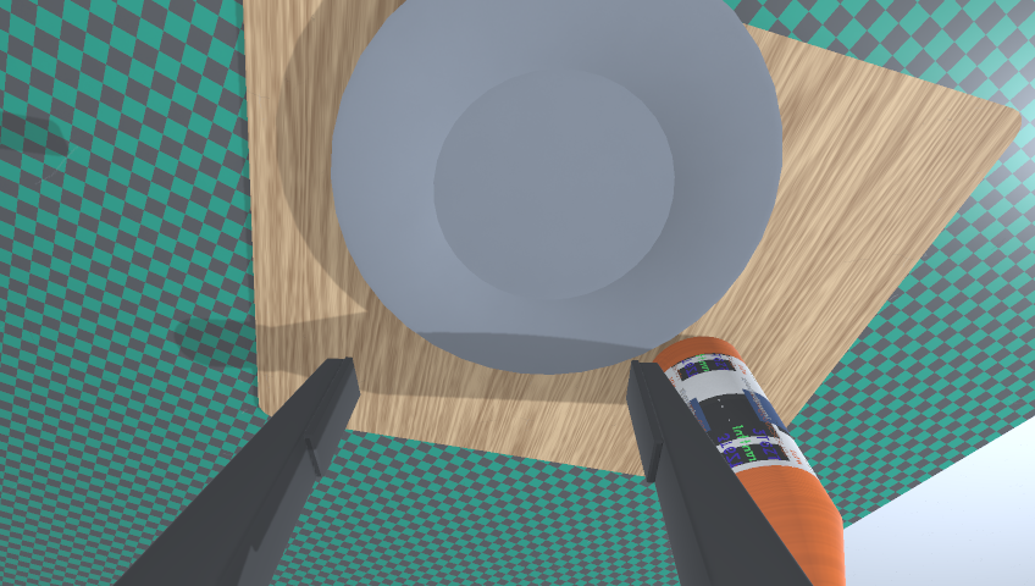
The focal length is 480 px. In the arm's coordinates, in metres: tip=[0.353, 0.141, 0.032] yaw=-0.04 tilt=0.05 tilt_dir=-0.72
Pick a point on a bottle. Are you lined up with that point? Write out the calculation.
Bottle: pixel (759, 452)
Where the gripper would land: (499, 212)
Offset right in the image ≈ 0.110 m
Offset up in the image ≈ -0.078 m
Image right, in the arm's axes = (cos(yaw), sin(yaw)) = (cos(-0.04), sin(-0.04)) = (0.999, -0.040)
Image up, in the arm's axes = (-sin(yaw), cos(yaw)) = (0.040, 0.999)
Move = offset right × image right + offset up × image up = 0.110 × (0.999, -0.040) + (-0.078) × (0.040, 0.999) = (0.107, -0.082) m
Target = tip + move = (0.353, 0.141) + (0.107, -0.082) = (0.460, 0.059) m
Distance to move = √(0.107² + (-0.082)²) = 0.135 m
Lined up (within 0.02 m)? 0.135 ≥ 0.02, so no
